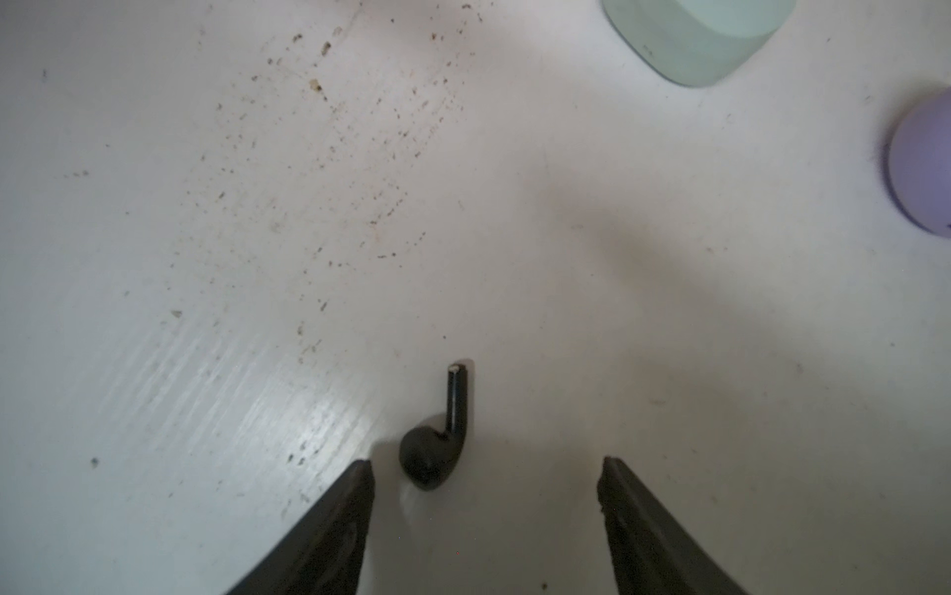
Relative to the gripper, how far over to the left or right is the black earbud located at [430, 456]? 1.5 cm to the left.
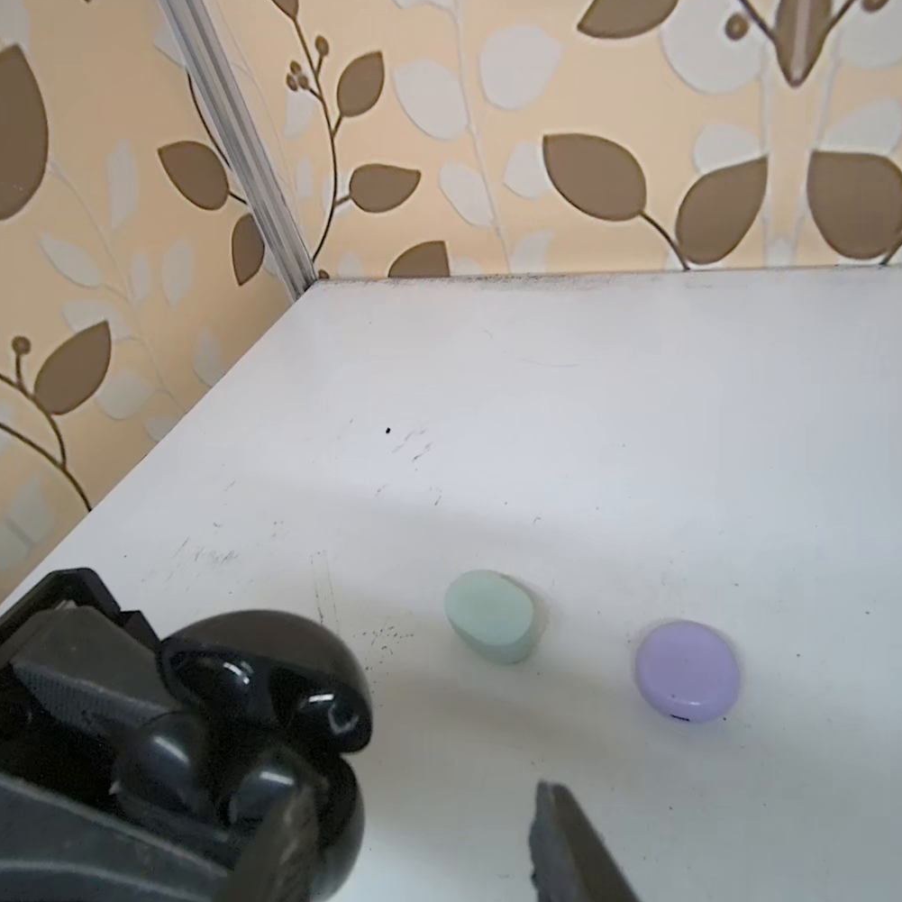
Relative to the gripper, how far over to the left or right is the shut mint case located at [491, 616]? 4.4 cm to the right.
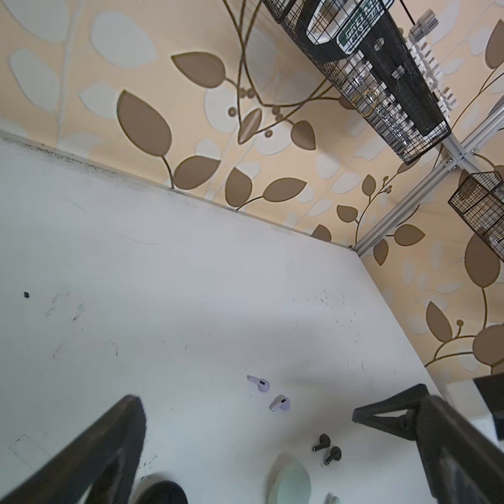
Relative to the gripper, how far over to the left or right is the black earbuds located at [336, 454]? 7.9 cm to the right.
